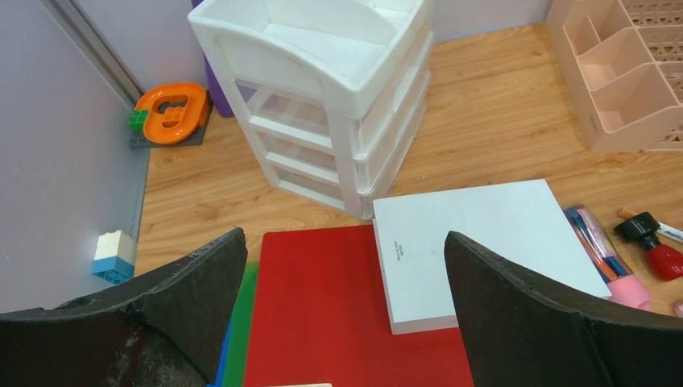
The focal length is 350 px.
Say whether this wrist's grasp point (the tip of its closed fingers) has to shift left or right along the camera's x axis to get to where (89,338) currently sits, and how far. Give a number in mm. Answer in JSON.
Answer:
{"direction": "left", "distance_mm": 42}

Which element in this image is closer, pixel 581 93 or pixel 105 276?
pixel 105 276

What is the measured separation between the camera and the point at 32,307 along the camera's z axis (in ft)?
1.207

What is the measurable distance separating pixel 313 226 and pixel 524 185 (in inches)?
10.93

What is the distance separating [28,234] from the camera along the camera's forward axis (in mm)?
381

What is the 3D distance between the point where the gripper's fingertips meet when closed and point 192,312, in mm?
69

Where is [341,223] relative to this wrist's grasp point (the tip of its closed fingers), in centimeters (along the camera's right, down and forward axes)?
(-0.8, 1.9, 33.0)

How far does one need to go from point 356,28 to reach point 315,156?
15.0 centimetres

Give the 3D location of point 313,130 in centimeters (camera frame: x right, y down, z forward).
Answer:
(-3.7, -7.2, 37.5)

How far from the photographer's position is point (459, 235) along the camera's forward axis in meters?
0.137

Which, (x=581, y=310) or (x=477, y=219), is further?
(x=477, y=219)

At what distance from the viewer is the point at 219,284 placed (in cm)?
11.8

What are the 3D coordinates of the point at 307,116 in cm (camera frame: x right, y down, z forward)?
(-4.3, -8.6, 37.2)

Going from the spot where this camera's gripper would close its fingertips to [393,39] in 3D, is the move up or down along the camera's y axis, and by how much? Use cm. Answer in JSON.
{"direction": "up", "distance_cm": 16.5}

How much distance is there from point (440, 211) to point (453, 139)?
171mm

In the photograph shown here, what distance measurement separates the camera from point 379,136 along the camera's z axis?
37.9 centimetres

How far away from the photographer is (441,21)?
2.102ft

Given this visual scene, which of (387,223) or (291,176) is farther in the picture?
(291,176)

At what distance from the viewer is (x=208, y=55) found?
33.4 centimetres

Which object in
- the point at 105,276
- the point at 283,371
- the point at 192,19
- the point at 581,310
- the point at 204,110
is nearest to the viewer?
the point at 581,310

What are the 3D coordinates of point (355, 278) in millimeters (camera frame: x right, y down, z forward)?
(9, 98, 420)

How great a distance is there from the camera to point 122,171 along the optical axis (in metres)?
0.564

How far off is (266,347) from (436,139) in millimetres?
379

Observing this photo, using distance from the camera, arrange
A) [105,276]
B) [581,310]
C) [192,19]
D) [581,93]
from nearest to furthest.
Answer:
[581,310], [192,19], [105,276], [581,93]

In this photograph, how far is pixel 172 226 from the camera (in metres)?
0.504

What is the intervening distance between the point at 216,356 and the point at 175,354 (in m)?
0.032

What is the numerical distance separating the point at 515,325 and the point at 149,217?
54.7 cm
